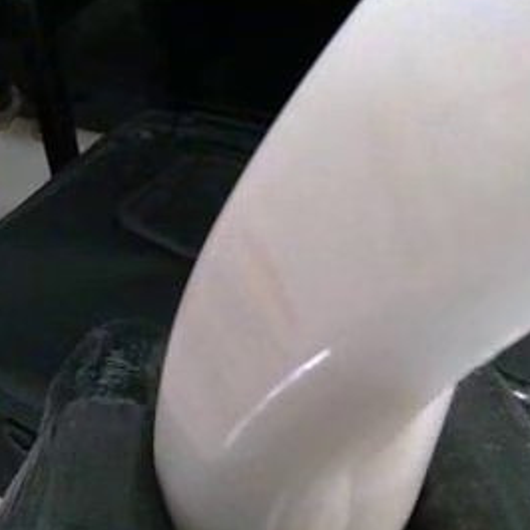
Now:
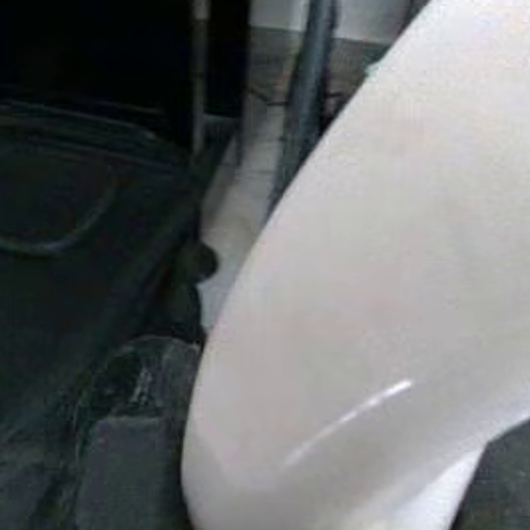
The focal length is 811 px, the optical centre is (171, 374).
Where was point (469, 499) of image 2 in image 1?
on the gripper
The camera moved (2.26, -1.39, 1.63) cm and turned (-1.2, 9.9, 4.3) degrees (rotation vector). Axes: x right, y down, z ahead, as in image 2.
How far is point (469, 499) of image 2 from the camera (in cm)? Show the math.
Same point in image 1: it moves with the camera, so can't triangulate
Depth by eye ≈ 6.3 cm
